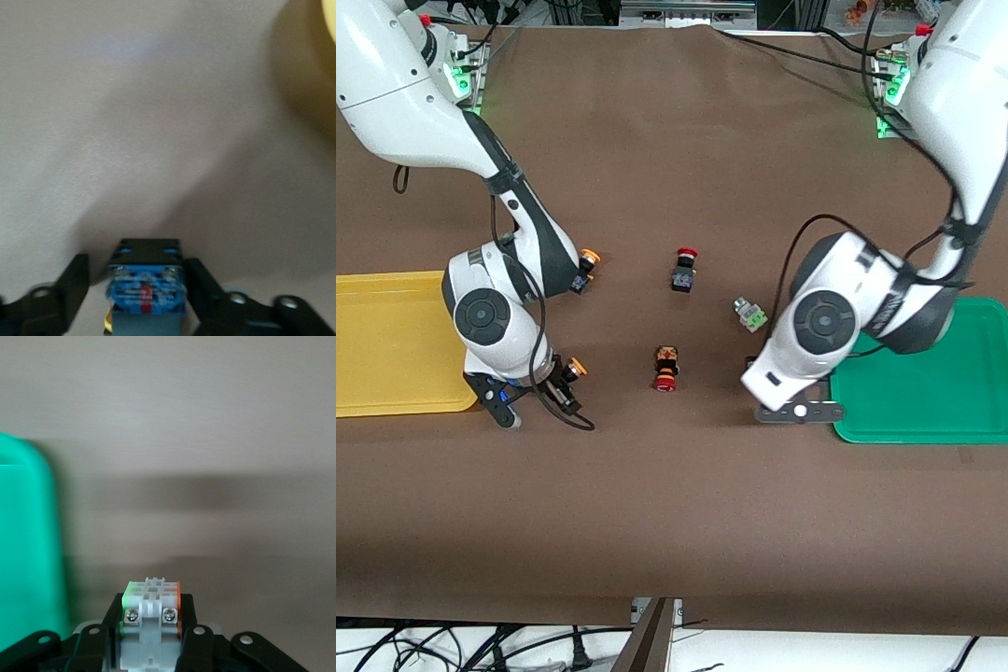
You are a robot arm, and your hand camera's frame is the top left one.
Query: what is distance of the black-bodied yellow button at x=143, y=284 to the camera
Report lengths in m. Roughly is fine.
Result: 0.12 m.
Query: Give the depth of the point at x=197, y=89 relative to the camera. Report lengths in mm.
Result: 132 mm.
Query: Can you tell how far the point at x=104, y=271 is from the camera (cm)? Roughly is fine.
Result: 15 cm.
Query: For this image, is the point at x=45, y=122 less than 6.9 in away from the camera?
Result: Yep.
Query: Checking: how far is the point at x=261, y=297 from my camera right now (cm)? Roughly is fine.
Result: 15 cm.
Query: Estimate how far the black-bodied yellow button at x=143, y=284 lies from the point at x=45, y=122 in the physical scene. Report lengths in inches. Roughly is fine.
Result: 4 in.
